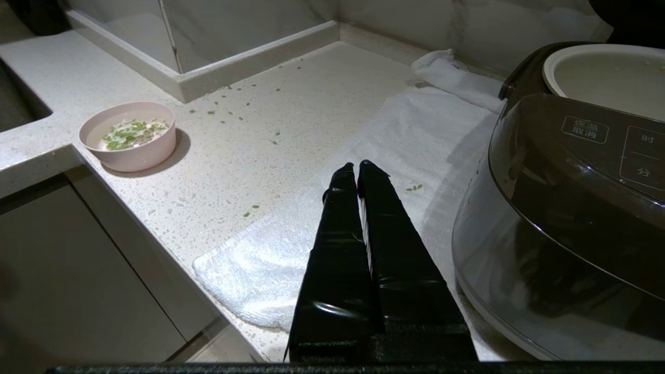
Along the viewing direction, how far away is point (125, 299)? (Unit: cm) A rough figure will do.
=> I'd say 74 cm.
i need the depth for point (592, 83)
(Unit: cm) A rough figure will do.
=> Looks like 37 cm.
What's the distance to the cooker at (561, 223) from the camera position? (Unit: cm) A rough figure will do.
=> That's 19 cm.
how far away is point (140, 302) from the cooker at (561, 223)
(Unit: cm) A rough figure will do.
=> It comes to 86 cm.
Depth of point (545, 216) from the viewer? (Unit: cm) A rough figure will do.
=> It's roughly 20 cm from the lens.
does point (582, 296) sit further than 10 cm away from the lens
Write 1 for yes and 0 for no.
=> 1
